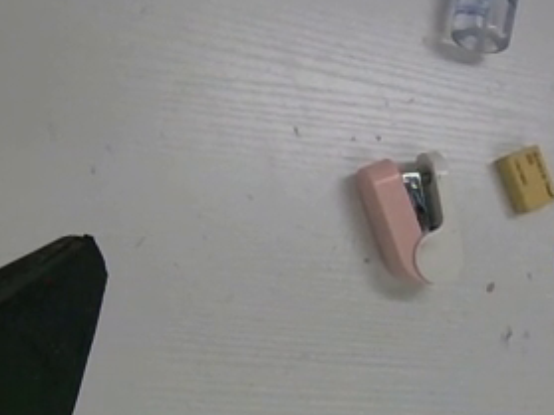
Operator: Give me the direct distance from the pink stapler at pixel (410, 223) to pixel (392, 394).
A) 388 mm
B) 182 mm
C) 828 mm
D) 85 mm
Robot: D) 85 mm
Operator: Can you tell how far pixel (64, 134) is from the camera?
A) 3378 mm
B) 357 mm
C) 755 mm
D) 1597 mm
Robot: B) 357 mm
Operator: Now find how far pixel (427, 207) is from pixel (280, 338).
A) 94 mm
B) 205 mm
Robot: A) 94 mm
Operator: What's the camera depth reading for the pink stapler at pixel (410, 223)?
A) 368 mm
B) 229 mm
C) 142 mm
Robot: A) 368 mm
